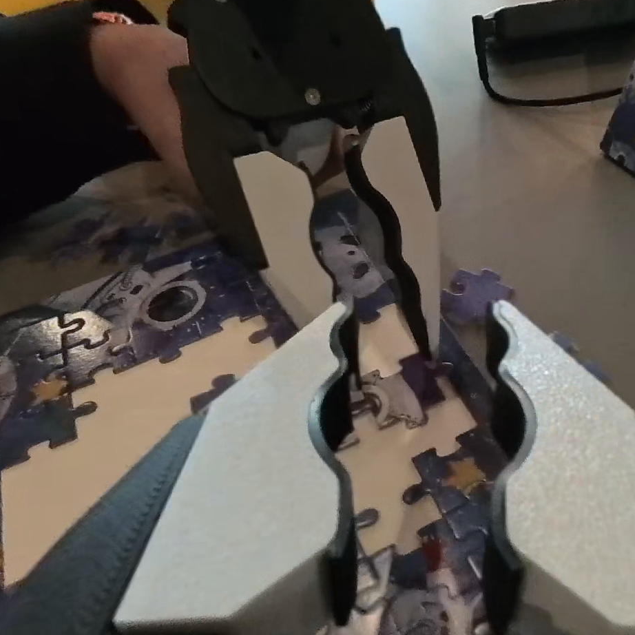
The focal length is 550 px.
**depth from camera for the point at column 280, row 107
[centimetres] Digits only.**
21

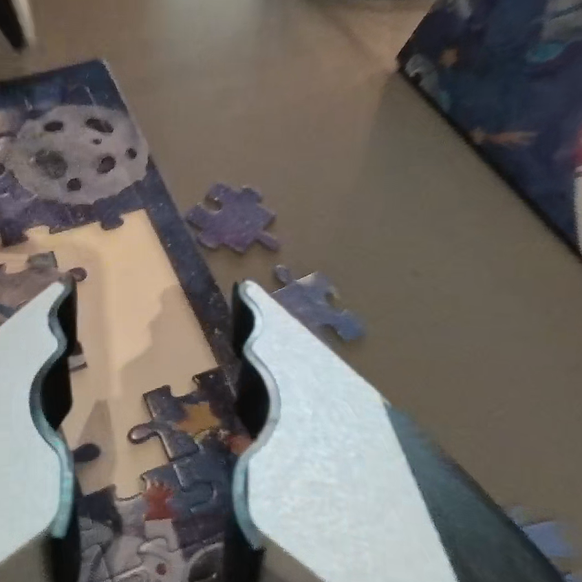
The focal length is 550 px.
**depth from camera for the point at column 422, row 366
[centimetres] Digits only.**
23

